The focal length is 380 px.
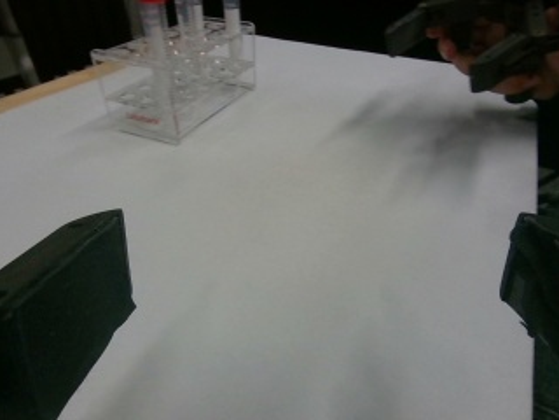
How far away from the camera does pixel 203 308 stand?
0.205m

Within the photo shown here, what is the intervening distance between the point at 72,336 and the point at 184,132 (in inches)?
12.21

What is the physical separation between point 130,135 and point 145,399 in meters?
0.265

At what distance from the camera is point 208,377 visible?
17.4 centimetres

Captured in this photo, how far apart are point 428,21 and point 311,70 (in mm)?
210

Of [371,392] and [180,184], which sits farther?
[180,184]

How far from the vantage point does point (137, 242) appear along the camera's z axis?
0.810 ft

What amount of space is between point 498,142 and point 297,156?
189 mm

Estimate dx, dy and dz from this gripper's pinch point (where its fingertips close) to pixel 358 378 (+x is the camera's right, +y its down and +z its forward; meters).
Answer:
(0.027, 0.070, 0.060)

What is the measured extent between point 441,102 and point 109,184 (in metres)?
0.355

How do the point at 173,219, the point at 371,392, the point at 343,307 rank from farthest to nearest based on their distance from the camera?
the point at 173,219 > the point at 343,307 > the point at 371,392

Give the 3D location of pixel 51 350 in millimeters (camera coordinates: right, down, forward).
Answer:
(-39, 24, 64)

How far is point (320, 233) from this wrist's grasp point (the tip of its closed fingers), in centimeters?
14.1

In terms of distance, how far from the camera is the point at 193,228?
0.257 metres

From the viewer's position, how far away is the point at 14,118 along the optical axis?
15.49 inches

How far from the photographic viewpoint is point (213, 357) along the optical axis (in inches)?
7.18

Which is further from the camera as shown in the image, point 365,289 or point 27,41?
point 27,41

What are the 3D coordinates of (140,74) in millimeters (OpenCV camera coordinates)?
(-128, -124, 348)

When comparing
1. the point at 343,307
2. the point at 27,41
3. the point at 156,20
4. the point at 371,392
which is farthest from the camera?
the point at 27,41

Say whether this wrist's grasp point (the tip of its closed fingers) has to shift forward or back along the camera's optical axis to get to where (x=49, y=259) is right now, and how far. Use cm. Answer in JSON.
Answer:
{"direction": "back", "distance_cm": 4.7}

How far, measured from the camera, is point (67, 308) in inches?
2.68

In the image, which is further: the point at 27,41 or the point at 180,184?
the point at 27,41

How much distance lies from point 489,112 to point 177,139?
324mm

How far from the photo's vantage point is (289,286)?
218mm

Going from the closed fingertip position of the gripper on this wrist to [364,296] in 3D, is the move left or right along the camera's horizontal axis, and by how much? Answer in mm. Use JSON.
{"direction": "right", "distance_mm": 38}

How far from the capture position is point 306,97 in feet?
1.446

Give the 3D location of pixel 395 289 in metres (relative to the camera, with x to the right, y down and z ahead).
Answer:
(0.066, 0.045, 0.215)
